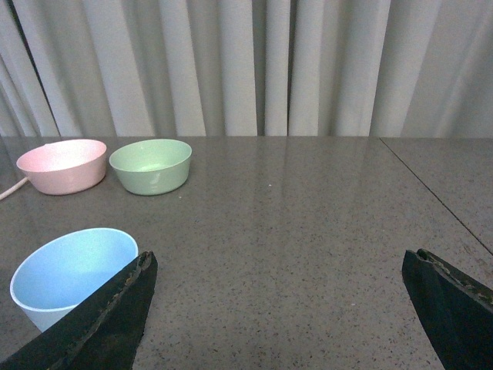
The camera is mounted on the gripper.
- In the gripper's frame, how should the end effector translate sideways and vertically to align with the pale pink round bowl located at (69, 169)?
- 0.251 m left and 0.117 m down
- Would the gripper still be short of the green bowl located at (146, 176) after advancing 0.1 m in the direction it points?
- yes
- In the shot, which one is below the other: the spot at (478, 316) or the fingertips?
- the spot at (478, 316)
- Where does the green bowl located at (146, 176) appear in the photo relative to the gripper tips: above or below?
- above
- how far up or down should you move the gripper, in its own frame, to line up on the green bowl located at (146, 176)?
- 0.121 m down
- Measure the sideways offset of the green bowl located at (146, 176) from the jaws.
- 0.142 m left
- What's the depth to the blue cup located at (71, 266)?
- about 0.242 m
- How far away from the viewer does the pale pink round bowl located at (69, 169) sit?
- about 0.416 m
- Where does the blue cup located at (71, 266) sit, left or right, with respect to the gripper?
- left
